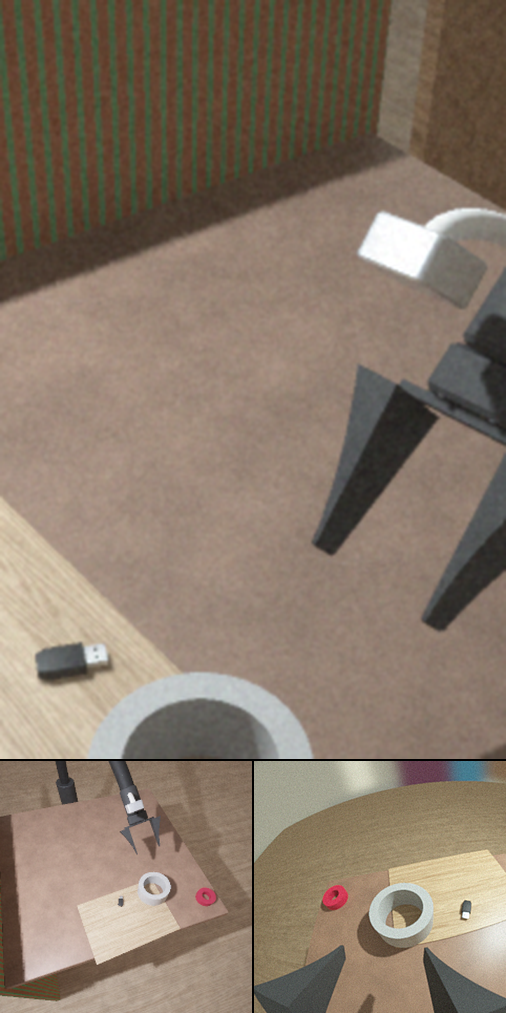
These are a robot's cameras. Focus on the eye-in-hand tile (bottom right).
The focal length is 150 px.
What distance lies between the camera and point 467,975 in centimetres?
17.5

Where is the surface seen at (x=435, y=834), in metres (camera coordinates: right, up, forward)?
(0.613, 0.590, 1.516)

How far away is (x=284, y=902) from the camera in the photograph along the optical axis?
60.02 inches

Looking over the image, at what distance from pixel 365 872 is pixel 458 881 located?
1.169 metres

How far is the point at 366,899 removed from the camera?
0.341 metres

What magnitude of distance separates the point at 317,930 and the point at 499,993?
0.387 meters

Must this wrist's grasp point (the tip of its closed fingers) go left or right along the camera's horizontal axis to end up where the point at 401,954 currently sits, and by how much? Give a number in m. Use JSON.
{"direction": "right", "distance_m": 0.033}

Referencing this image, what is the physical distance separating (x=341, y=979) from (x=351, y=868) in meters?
1.358

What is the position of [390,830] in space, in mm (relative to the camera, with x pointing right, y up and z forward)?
(132, 741, 1841)

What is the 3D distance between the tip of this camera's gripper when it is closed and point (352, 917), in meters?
0.200

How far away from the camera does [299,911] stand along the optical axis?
1.339 meters

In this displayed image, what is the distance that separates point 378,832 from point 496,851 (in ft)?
4.693

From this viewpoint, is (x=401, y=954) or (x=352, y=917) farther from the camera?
(x=352, y=917)

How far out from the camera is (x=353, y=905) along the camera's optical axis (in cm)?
34.1

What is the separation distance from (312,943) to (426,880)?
0.987ft

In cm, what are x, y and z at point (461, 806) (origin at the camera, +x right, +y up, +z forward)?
(130.0, 133.8, 191.2)

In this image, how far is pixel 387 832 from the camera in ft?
5.995

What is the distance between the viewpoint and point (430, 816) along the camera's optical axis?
1.855 meters

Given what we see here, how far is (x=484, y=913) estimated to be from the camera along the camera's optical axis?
229 mm

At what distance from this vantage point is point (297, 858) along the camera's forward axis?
219.7cm

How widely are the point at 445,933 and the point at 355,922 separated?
7.17 inches
